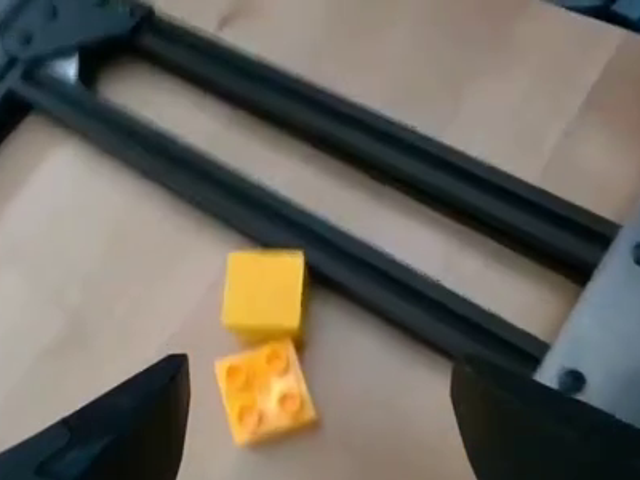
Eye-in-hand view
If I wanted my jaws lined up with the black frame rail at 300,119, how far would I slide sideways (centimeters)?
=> Left 0.4 cm
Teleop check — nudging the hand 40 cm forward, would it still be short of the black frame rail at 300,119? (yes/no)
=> No
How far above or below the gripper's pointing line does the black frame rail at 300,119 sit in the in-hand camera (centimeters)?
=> Up 4.5 cm
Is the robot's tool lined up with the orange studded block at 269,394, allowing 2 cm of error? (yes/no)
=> No
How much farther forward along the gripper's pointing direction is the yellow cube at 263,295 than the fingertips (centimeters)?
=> 9.1 cm
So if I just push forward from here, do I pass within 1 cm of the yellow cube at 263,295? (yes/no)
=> No
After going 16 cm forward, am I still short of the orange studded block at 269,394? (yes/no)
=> No
